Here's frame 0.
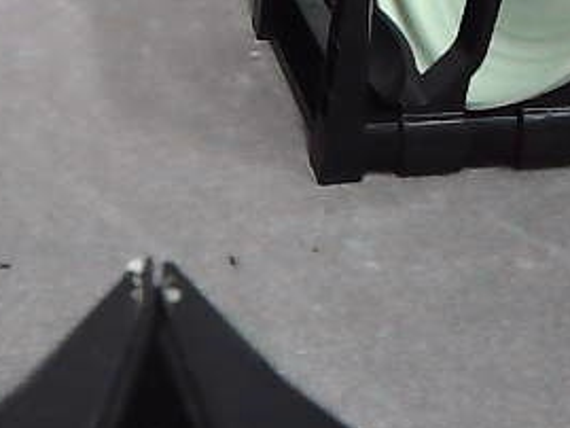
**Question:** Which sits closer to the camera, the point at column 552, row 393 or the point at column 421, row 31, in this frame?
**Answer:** point at column 552, row 393

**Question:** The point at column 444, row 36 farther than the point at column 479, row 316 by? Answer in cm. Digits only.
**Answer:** 9

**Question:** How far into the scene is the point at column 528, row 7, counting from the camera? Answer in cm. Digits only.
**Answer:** 36

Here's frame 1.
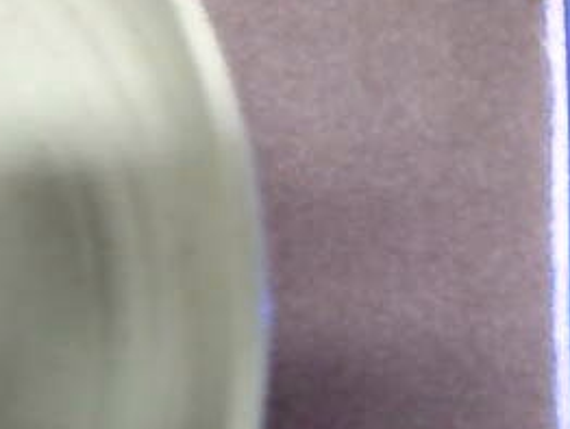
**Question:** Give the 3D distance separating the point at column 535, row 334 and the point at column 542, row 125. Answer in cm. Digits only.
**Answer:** 5

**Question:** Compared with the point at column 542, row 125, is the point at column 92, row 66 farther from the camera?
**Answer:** No.

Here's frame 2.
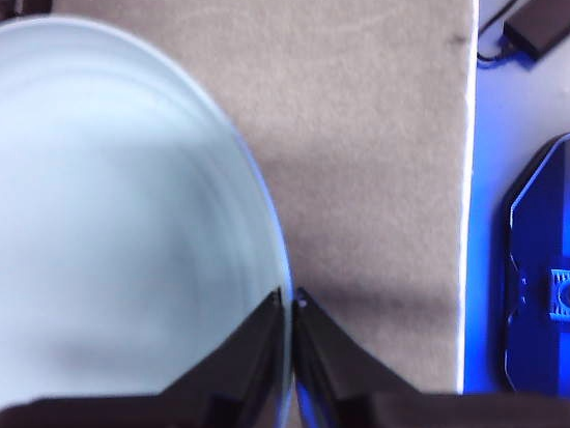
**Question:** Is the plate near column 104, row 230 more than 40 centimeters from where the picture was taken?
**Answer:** No.

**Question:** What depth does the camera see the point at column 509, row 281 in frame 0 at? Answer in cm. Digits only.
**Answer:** 32

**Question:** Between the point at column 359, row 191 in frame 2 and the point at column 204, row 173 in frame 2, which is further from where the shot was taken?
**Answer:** point at column 359, row 191 in frame 2

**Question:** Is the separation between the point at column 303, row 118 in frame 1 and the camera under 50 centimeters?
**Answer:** Yes.

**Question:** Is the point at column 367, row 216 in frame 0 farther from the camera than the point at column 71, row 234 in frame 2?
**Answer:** Yes.

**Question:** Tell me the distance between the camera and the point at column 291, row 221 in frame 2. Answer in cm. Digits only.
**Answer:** 26

